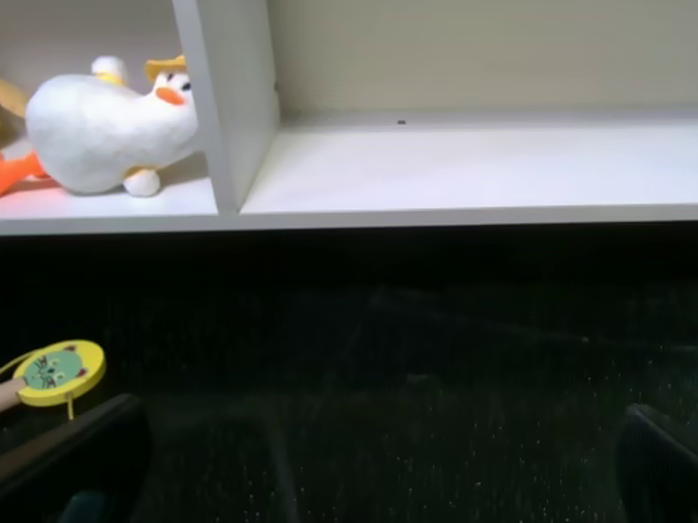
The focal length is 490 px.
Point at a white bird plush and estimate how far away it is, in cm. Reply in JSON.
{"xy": [110, 134], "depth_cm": 31.1}
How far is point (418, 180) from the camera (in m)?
0.342
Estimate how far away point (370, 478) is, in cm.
24.9
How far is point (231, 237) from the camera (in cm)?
44.4
